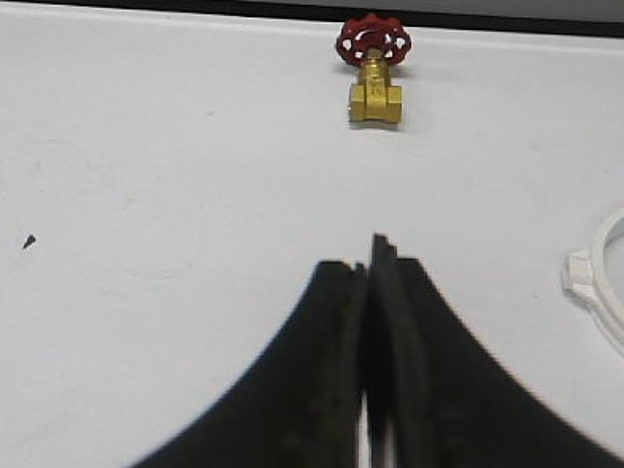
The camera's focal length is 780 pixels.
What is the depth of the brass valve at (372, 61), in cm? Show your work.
True span ≈ 7.2 cm
Edge pixels: (370, 119), (375, 15)
Span in pixels = √((375 - 370)² + (119 - 15)²) = 104 px
Depth = focal length × true span / span in pixels = 780 × 7.2 / 104 = 54.0 cm
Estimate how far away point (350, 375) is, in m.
0.09
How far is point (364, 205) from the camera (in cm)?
45.6
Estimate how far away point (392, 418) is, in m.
0.09
